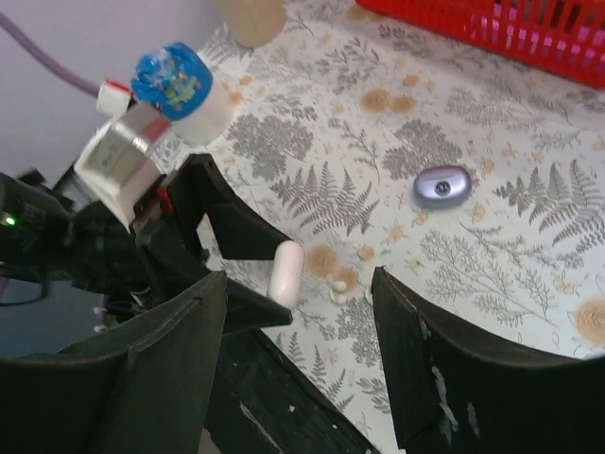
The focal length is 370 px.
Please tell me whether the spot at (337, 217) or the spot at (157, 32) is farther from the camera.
The spot at (157, 32).
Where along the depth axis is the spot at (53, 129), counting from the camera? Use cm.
Approximately 64.6cm.
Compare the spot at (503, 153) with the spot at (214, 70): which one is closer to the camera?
The spot at (503, 153).
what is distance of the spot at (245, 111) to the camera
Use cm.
Approximately 59.9cm.
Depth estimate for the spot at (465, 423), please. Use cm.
Approximately 6.6cm.
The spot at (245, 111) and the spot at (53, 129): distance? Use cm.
Approximately 35.0cm.
